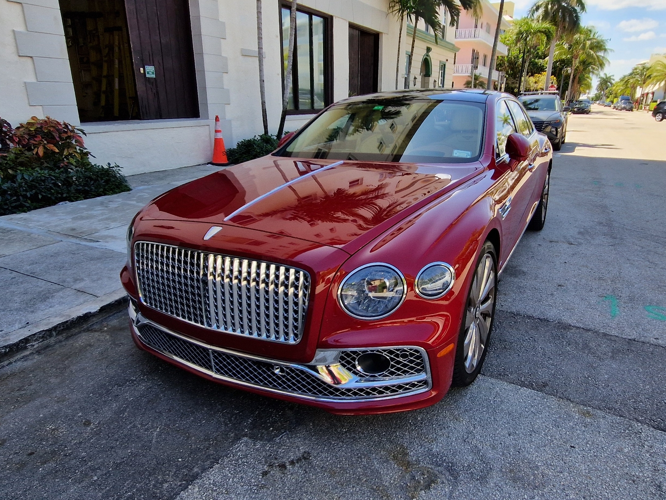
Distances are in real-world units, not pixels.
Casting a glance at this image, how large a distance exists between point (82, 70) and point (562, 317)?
11.1 metres

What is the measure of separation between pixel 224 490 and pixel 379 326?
3.03 ft

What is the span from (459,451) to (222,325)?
1226 mm

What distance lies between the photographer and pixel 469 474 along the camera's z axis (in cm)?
198

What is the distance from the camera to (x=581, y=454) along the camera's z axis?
6.74 feet

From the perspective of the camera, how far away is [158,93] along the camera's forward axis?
9101mm

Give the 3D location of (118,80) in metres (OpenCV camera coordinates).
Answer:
(-4.49, -3.57, 10.20)

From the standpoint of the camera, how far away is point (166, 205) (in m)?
2.75

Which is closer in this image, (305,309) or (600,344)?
(305,309)

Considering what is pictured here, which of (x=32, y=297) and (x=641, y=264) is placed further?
(x=641, y=264)

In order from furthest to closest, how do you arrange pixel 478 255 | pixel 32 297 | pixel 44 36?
1. pixel 44 36
2. pixel 32 297
3. pixel 478 255

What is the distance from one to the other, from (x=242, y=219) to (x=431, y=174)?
48.6 inches

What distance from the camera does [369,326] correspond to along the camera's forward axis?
195cm

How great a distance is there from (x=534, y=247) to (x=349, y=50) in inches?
468

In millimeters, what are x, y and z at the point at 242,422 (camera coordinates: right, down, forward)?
(-440, 850, 2352)

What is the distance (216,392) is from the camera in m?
2.58

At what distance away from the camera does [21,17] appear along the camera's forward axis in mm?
6479

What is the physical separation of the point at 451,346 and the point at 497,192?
123 centimetres

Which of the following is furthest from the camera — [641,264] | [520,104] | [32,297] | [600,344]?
[520,104]

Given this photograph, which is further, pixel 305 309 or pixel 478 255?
pixel 478 255

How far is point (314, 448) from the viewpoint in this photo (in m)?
2.18

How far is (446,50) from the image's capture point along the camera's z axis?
76.3ft

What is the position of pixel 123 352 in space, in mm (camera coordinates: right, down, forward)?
(-1308, 644, 3049)
